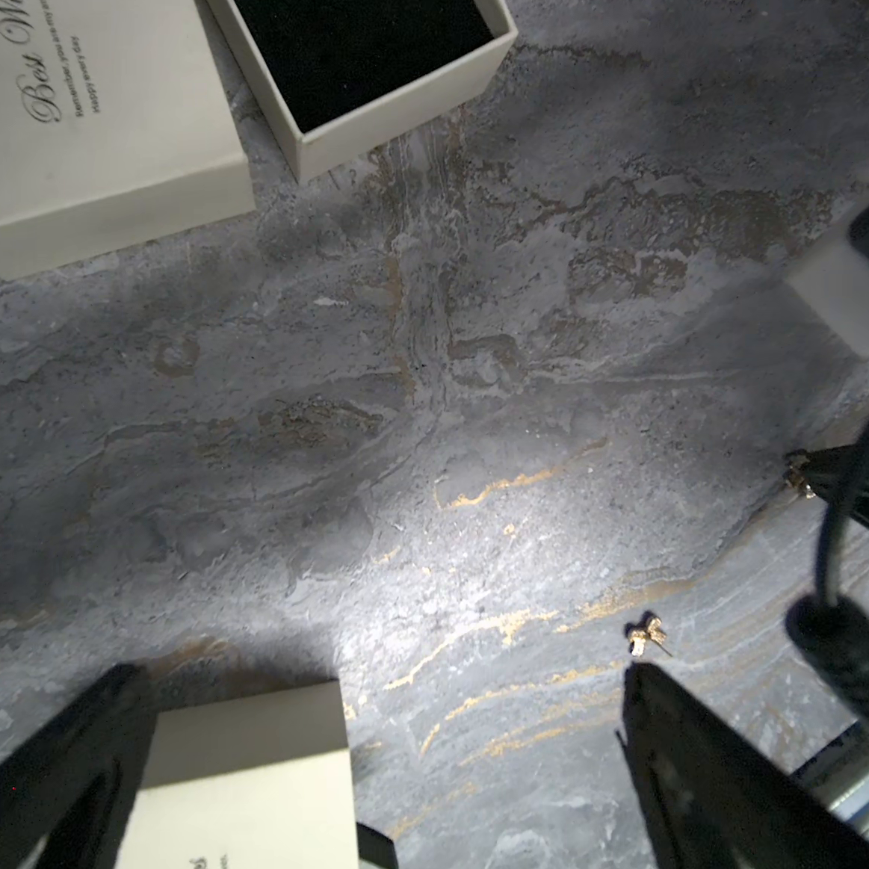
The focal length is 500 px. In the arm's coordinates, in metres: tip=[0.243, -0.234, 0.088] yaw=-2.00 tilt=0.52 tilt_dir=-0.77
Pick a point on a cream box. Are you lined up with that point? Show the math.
Cream box: pixel (240, 787)
Going straight down, the gripper lands at: (346, 574)
Offset right in the picture ≈ -0.032 m
Offset up in the picture ≈ -0.043 m
Picture right, in the arm's axes = (cos(yaw), sin(yaw)) = (cos(-2.00), sin(-2.00)) = (-0.416, -0.909)
Picture up, in the arm's axes = (-sin(yaw), cos(yaw)) = (0.909, -0.416)
Move = offset right × picture right + offset up × picture up = -0.032 × (-0.416, -0.909) + (-0.043) × (0.909, -0.416) = (-0.026, 0.047) m
Target = tip + move = (0.243, -0.234) + (-0.026, 0.047) = (0.217, -0.187) m
Distance to move = √((-0.026)² + 0.047²) = 0.054 m
Lined up (within 0.02 m)? 0.054 ≥ 0.02, so no
